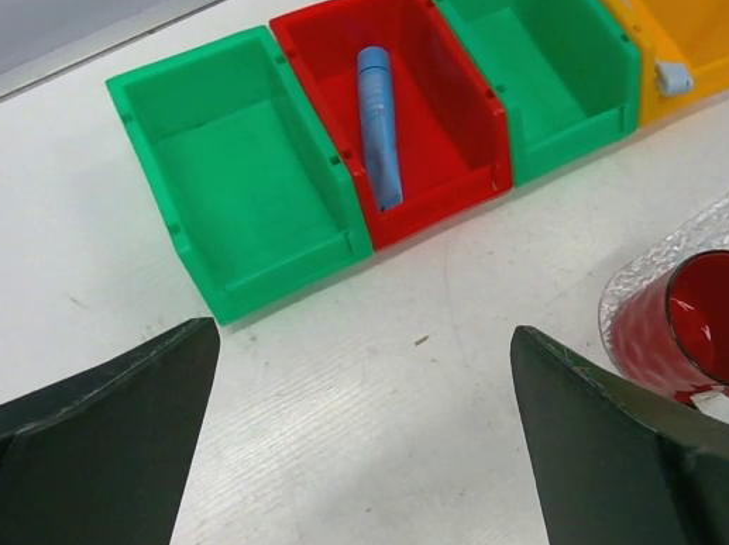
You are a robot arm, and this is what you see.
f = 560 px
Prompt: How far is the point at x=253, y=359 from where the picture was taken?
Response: The point at x=253, y=359 sits about 0.408 meters away.

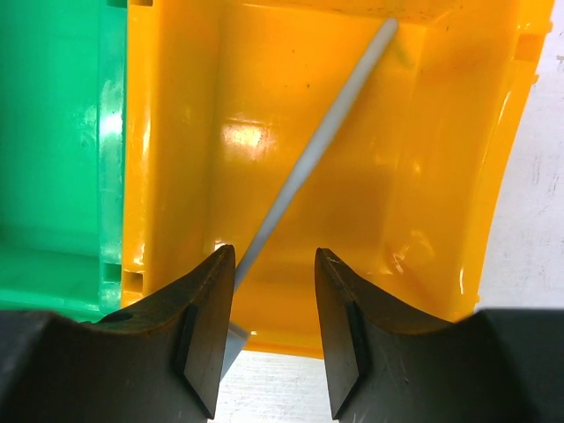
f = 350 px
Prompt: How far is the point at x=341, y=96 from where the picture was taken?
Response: The point at x=341, y=96 sits about 0.171 meters away.

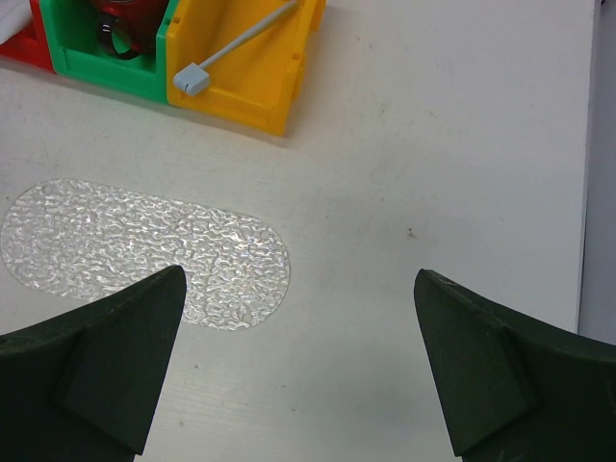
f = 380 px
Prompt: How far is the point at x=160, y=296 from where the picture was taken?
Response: The point at x=160, y=296 sits about 0.124 meters away.

